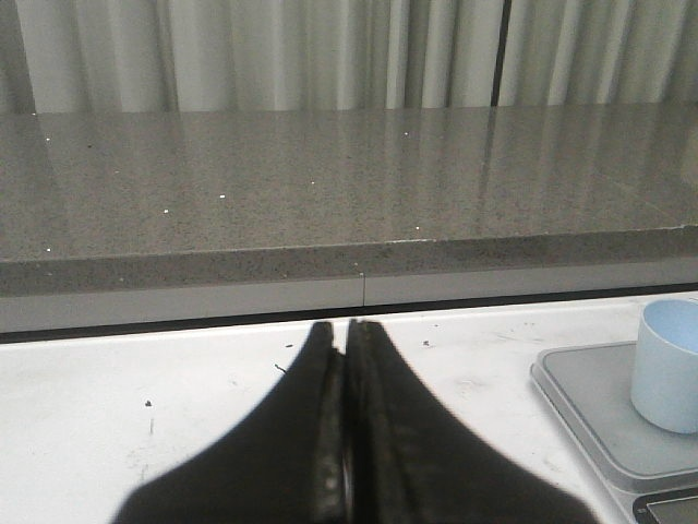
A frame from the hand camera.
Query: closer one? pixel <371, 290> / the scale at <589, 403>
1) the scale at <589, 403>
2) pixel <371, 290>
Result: 1) the scale at <589, 403>
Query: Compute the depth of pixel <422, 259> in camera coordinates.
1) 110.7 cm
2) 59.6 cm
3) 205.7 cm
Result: 2) 59.6 cm
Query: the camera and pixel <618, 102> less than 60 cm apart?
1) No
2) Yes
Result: 1) No
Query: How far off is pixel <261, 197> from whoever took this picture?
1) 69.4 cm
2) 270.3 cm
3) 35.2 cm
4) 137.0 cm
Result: 1) 69.4 cm
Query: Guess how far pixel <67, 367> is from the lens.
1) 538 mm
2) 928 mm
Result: 1) 538 mm
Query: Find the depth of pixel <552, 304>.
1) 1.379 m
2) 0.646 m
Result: 2) 0.646 m
